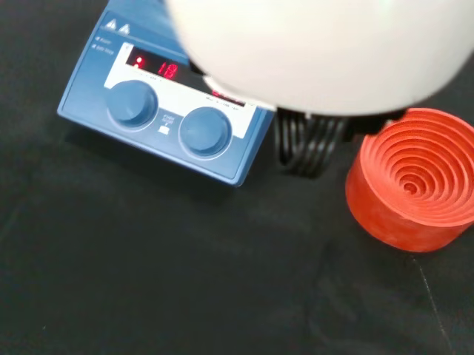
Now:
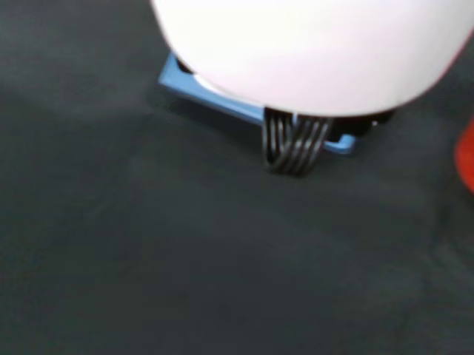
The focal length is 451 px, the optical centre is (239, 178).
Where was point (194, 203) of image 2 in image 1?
[88, 239]
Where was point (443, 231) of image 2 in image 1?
[323, 264]
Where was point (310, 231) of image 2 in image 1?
[199, 266]
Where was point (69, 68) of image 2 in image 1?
out of view
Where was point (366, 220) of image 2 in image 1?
[254, 253]
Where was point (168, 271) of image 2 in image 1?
[57, 310]
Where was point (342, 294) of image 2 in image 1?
[224, 329]
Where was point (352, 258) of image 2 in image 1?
[236, 292]
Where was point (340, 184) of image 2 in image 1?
[232, 218]
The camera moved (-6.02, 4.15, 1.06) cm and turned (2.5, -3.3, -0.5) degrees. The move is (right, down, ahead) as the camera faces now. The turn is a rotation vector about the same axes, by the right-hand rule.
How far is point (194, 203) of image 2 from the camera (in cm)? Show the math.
Match in image 1: (88, 239)
Lens distortion: small
With the camera's turn undone = (88, 239) rotated by (-2.5, 3.3, 0.5) degrees = (115, 257)
Shift in x = 115 - 194 = -79 px
Pixels from centre = 115 - 239 = -124 px
Depth = (focal length × move right - pixels from centre × move ahead) / shift = (451 × (-6.02) - (-124) × 1.06) / (-79) = (-2715.02 - (-131.44)) / (-79) = -2583.58 / (-79) = 32.7 cm
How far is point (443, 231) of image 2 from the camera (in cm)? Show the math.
Match in image 1: (323, 264)
Lens distortion: small
With the camera's turn undone = (323, 264) rotated by (-2.5, 3.3, 0.5) degrees = (350, 287)
Shift in x = 350 - 443 = -93 px
Pixels from centre = 350 - 239 = 111 px
Depth = (focal length × move right - pixels from centre × move ahead) / shift = (451 × (-6.02) - 111 × 1.06) / (-93) = (-2715.02 - 117.66) / (-93) = -2832.68 / (-93) = 30.5 cm
